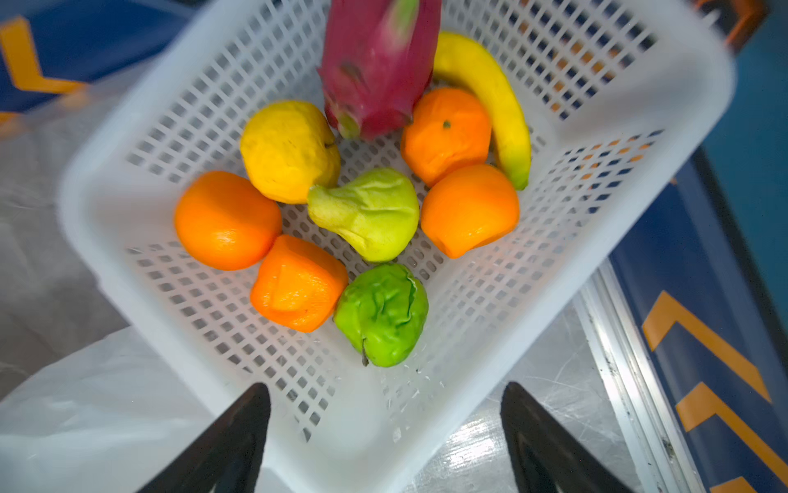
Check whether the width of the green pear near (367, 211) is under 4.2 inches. yes
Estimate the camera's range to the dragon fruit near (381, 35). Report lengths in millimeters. about 168 millimeters
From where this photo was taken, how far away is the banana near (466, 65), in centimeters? about 23.1 centimeters
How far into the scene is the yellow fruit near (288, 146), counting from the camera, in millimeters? about 192 millimeters
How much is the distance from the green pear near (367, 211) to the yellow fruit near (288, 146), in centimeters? about 6.9 centimeters
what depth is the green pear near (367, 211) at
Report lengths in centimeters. about 19.6 centimeters
